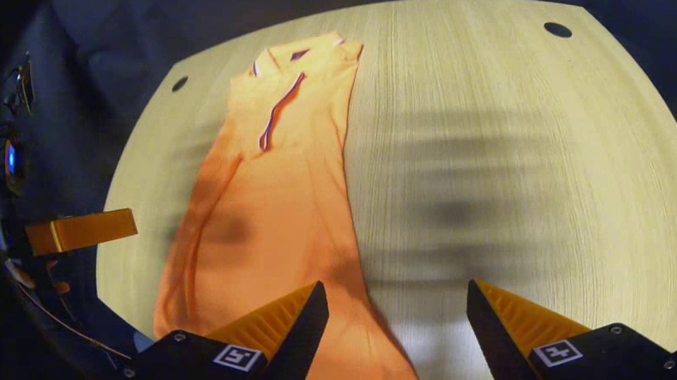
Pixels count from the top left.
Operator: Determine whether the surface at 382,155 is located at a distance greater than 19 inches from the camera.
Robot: No.
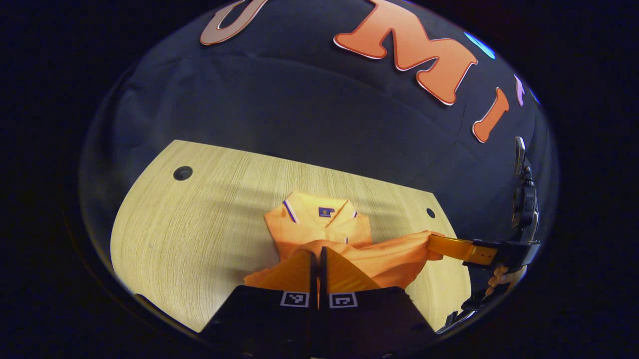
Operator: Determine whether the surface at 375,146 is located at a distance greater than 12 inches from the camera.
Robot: Yes.
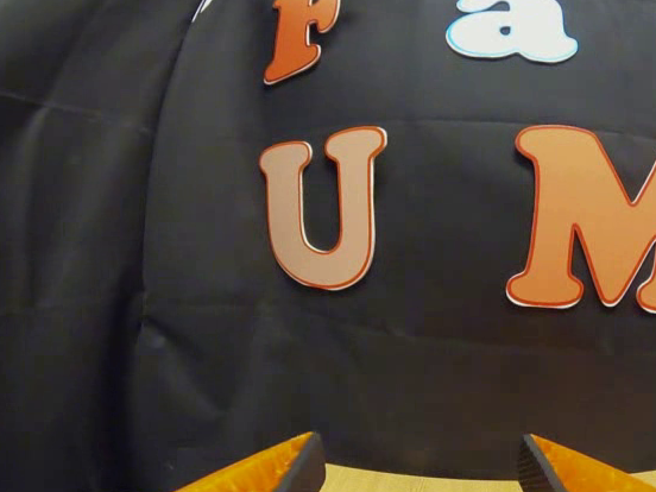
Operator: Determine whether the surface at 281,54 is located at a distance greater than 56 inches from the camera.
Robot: No.
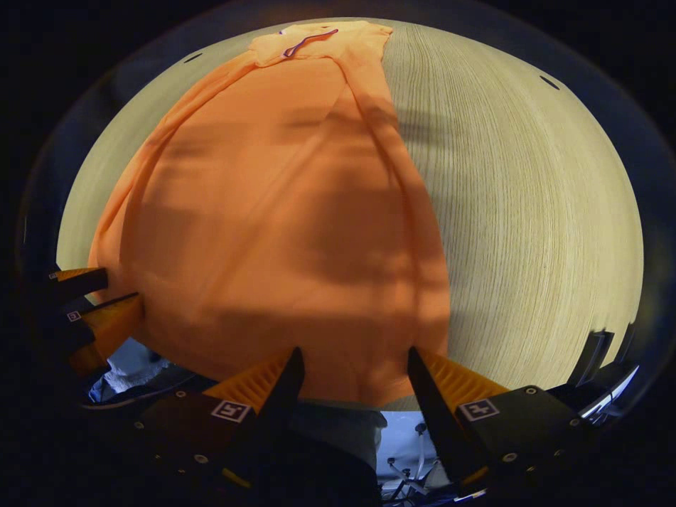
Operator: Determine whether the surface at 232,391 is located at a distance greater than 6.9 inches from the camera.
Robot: No.
